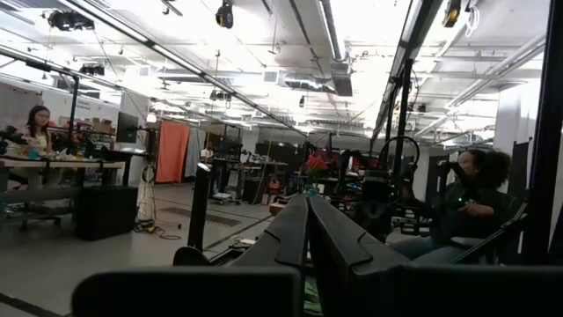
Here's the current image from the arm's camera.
The range from the camera to the spot at pixel <21, 249> is 2.6 meters.
The range from the camera to the spot at pixel <233, 109> is 5.7 meters.
The range from the camera to the spot at pixel <127, 155> is 4.0 meters.
The range from the camera to the spot at pixel <40, 258> is 2.5 meters.
The range from the camera to the spot at pixel <201, 198> is 2.8 meters.
The range from the camera to the spot at pixel <356, 47> is 4.0 meters.
The camera sees the spot at pixel <212, 246> at a depth of 3.2 meters.
